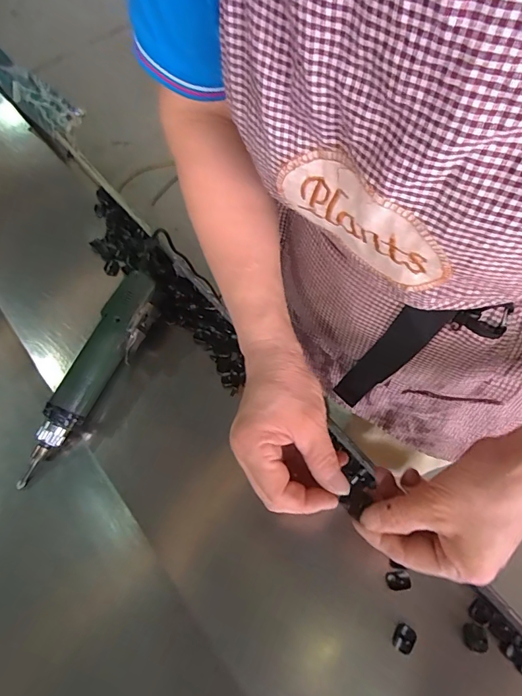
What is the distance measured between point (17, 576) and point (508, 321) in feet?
6.535

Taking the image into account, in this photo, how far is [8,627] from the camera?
161.7 cm

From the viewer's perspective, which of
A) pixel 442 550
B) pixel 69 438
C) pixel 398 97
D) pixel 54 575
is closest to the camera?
pixel 398 97

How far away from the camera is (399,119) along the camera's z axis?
0.175 m

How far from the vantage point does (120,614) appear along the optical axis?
2006 millimetres

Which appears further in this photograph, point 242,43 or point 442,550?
point 442,550

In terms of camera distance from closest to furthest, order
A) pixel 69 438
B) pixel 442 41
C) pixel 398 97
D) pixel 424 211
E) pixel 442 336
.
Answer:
pixel 442 41
pixel 398 97
pixel 424 211
pixel 442 336
pixel 69 438

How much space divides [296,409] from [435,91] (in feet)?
0.655

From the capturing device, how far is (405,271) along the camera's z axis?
25.4 cm

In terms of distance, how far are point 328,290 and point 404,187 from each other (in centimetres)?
18.9

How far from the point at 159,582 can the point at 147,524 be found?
0.305m

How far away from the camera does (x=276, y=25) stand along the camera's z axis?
0.636 ft

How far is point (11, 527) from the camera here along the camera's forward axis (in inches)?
65.14

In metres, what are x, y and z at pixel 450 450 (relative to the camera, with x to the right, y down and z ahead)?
(0.253, 0.137, 0.568)

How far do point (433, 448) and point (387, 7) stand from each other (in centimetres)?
53.1

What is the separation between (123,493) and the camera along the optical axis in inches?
80.41

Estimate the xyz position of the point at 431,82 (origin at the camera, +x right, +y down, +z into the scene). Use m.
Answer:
(0.062, -0.097, 0.155)

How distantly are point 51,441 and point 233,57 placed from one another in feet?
1.247

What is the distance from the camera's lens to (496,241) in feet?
0.612

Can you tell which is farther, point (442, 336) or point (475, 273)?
point (442, 336)

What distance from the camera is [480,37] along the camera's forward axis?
0.440 ft

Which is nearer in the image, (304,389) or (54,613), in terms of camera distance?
(304,389)

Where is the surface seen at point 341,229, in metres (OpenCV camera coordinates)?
(0.050, -0.074, 0.266)
